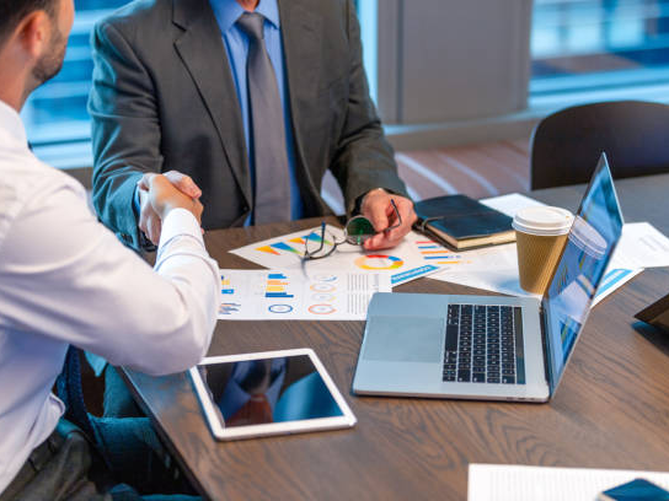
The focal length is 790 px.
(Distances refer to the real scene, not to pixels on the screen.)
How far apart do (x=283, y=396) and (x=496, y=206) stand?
2.90 ft

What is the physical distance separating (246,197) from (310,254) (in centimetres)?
40

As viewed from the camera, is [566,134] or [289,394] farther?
[566,134]

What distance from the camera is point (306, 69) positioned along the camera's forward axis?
1.97 m

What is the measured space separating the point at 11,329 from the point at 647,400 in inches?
33.0

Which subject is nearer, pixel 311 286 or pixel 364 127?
pixel 311 286

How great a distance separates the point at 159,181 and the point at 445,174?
2.14 meters

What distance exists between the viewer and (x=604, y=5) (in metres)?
4.23

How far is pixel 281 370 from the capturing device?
117 cm

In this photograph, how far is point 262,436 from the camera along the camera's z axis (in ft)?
3.35

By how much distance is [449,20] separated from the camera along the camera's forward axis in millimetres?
3619

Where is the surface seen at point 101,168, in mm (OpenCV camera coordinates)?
(-521, -183, 1766)

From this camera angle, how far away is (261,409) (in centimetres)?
107

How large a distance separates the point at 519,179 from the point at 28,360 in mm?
2643

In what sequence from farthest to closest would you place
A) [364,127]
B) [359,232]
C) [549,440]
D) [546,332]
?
[364,127]
[359,232]
[546,332]
[549,440]

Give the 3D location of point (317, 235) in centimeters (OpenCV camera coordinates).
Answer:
(-4, -3, 168)

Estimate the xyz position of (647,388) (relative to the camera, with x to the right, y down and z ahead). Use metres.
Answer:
(0.44, 0.19, 1.11)

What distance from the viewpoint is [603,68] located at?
14.1 feet

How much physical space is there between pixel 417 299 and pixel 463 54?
259 centimetres

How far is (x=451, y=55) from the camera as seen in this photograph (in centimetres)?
370

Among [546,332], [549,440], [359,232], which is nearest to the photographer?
[549,440]

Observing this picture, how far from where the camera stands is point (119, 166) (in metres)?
1.74
